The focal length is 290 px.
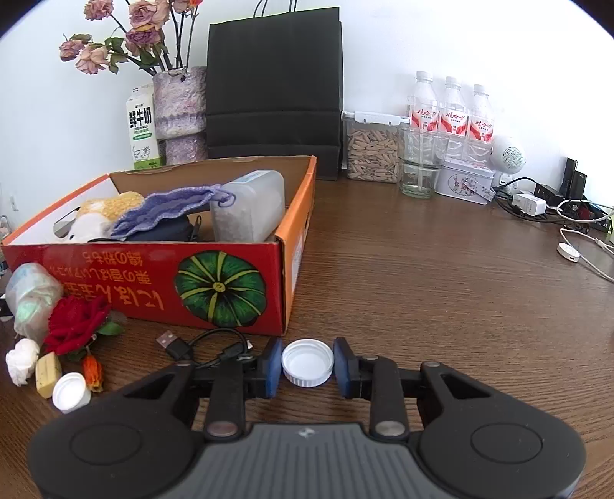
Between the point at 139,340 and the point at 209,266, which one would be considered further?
the point at 139,340

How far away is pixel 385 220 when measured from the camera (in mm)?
343

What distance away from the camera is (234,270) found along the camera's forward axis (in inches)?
6.04

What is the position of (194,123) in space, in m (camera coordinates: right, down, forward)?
(-0.224, -0.306, 0.475)

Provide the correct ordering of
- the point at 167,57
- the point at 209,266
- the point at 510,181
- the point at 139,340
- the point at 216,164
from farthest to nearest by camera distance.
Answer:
the point at 510,181, the point at 167,57, the point at 216,164, the point at 139,340, the point at 209,266

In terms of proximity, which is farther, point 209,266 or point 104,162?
point 104,162

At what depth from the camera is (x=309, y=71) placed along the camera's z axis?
386mm

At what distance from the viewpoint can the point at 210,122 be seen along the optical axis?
1.524 ft

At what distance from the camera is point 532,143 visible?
441mm

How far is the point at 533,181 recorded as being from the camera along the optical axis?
44.8 cm

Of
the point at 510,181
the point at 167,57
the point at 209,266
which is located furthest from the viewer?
the point at 510,181

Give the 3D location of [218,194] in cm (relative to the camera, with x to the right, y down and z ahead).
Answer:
(-6.6, -6.2, 20.1)

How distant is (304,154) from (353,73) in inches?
8.55

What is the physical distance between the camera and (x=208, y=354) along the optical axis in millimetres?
170

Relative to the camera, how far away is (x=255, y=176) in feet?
0.876

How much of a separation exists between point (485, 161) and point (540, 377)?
0.482m

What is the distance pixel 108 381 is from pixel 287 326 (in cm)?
13.2

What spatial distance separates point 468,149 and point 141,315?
1.934 feet

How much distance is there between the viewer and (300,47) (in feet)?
1.200

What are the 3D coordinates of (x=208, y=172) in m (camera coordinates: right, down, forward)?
(-0.132, -0.140, 0.346)

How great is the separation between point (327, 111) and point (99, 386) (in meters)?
0.477

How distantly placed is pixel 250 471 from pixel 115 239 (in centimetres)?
20.0

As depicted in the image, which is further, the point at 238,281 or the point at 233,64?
the point at 233,64
